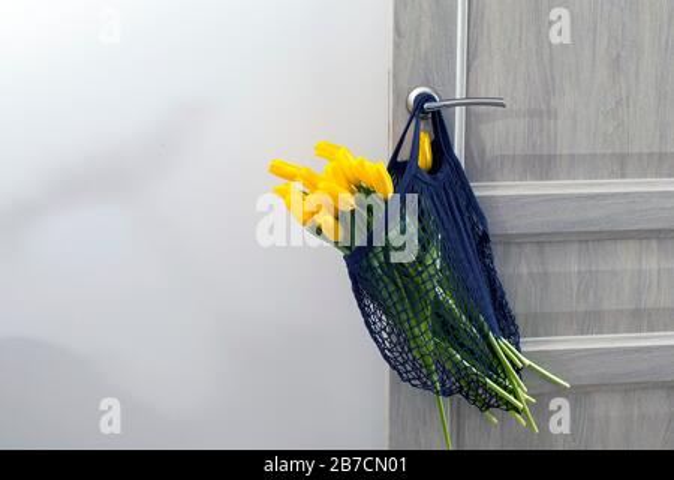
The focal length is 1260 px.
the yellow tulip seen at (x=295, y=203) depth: 1.72 metres
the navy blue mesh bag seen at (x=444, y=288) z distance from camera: 1.76 metres
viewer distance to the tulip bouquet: 1.76 metres
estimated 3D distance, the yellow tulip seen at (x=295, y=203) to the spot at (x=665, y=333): 0.66 metres
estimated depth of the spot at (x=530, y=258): 1.93 metres
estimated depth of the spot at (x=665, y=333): 1.98 metres
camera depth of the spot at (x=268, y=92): 2.06 metres
